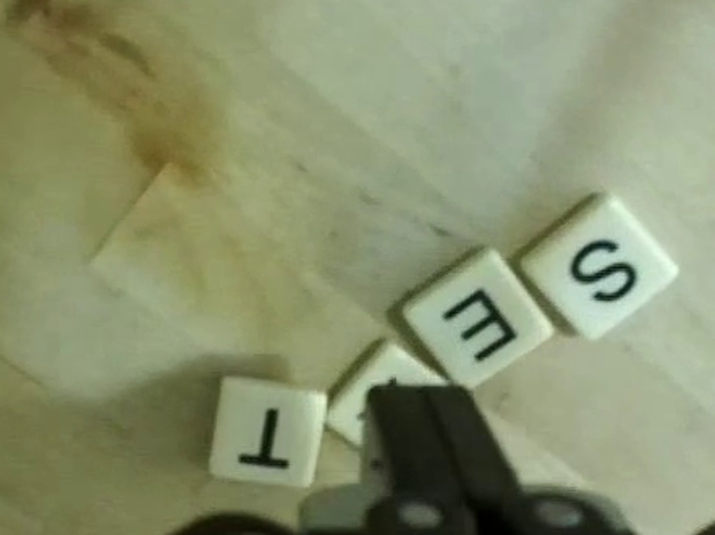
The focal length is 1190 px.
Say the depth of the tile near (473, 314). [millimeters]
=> I'd say 200 mm.
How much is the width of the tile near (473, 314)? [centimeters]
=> roughly 1.9 cm
